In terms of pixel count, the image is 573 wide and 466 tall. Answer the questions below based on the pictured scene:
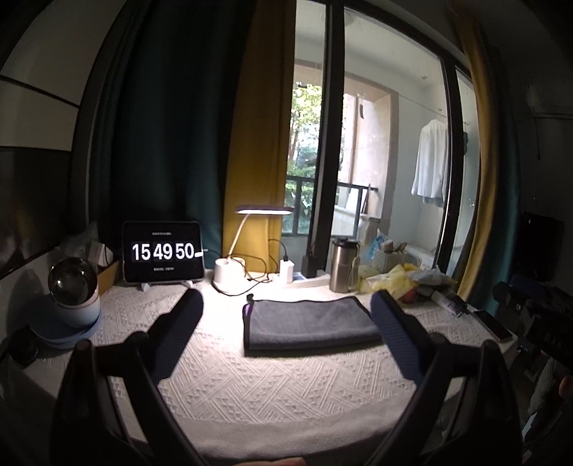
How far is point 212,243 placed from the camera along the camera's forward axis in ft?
2.236

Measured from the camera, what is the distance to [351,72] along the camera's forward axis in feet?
6.314

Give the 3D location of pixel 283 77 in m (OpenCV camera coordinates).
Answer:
(-0.003, -0.450, 0.528)

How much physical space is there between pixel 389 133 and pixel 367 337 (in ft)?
8.218

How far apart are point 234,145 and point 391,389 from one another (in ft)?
2.239

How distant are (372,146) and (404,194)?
0.750 metres

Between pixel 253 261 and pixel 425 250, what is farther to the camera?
pixel 425 250

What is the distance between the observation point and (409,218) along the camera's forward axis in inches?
96.39

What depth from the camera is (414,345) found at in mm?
67

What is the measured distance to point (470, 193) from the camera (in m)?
1.584

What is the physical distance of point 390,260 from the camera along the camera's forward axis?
0.698 metres

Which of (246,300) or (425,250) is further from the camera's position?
(425,250)

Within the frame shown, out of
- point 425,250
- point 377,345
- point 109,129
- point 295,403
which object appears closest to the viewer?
point 295,403

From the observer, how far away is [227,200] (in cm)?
62.8

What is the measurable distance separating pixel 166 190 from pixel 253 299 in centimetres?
41.4

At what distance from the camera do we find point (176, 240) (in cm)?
59.8

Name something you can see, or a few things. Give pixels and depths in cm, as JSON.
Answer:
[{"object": "lamp", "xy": [229, 265], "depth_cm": 61.4}, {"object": "steel tumbler", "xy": [342, 264], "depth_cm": 63.3}, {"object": "grey towel", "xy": [308, 323], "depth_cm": 47.1}, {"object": "bench", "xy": [251, 387], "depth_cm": 28.3}]

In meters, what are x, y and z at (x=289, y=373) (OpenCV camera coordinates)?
(0.009, 0.247, 0.326)
